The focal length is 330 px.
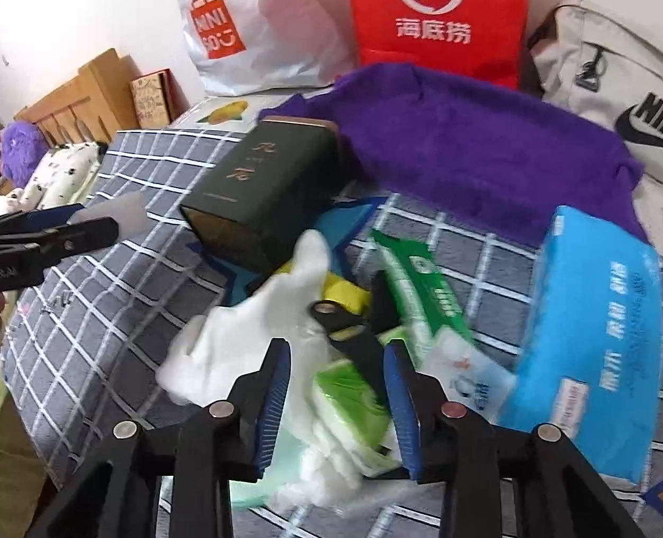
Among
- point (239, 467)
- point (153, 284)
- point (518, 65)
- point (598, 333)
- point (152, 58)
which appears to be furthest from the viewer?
point (152, 58)

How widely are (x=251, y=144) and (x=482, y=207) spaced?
0.609 ft

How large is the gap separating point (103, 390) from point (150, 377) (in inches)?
1.92

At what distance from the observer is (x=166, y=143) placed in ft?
1.211

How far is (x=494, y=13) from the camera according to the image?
25.3 centimetres

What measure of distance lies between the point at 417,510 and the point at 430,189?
0.732ft

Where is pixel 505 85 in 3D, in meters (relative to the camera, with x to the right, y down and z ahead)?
(0.220, -0.234, 0.322)

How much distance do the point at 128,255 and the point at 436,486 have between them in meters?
0.322

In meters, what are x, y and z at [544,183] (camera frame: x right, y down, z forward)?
(0.197, -0.079, 0.247)

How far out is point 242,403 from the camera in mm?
81

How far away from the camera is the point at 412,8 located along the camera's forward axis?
29.7cm

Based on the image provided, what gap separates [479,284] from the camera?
0.692ft

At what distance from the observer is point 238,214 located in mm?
198

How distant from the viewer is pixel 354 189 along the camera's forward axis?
28.0 centimetres

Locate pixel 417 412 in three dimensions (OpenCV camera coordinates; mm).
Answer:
(22, 37, 77)

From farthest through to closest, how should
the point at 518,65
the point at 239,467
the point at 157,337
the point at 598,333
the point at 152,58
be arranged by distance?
the point at 152,58 > the point at 518,65 > the point at 157,337 > the point at 598,333 > the point at 239,467

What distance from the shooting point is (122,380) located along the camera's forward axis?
0.194m

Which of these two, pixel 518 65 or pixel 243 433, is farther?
pixel 518 65

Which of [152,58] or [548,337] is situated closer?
[548,337]

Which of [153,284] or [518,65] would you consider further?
[518,65]

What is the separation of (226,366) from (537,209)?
0.720 ft

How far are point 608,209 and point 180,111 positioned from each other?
37.43 inches

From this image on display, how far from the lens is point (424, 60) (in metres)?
0.353
